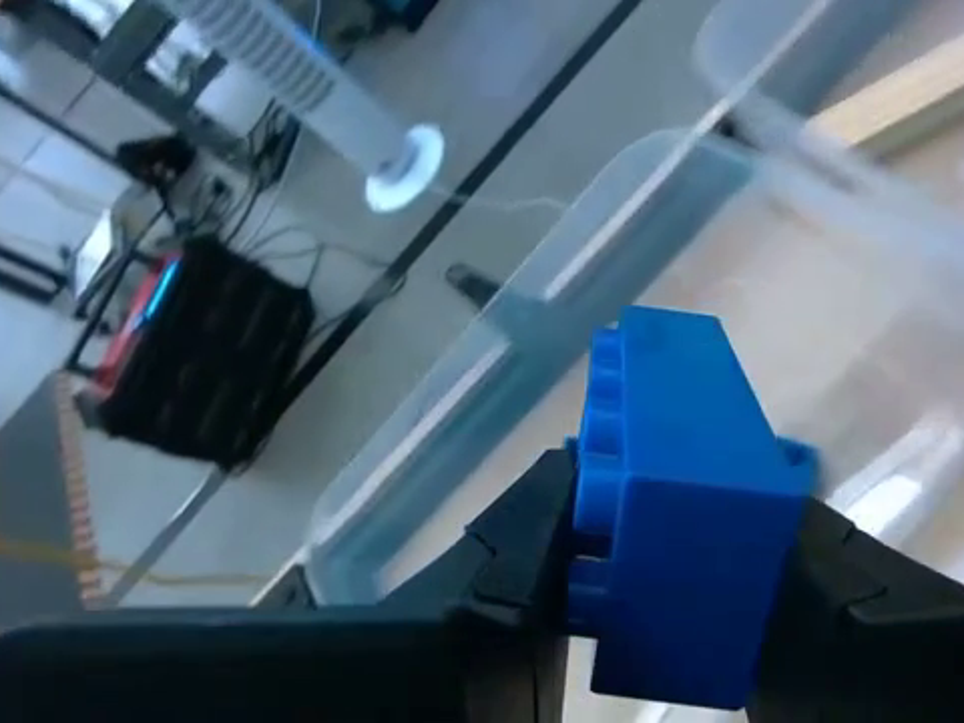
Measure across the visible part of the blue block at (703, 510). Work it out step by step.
True size ≈ 2.5 cm
Endpoints: (576, 495), (797, 522)
Size in pixels = √((797 − 576)² + (522 − 495)²) = 223 px
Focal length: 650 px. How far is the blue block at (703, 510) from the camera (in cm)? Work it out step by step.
Distance from the camera = focal length × true size / size in pixels = 650 × 2.5 / 223 = 7.3 cm
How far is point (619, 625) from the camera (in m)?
0.076
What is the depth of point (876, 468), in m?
0.221
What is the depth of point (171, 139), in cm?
276.3
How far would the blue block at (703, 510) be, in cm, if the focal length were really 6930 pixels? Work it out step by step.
Distance from the camera = focal length × true size / size in pixels = 6930 × 2.5 / 223 = 77.7 cm
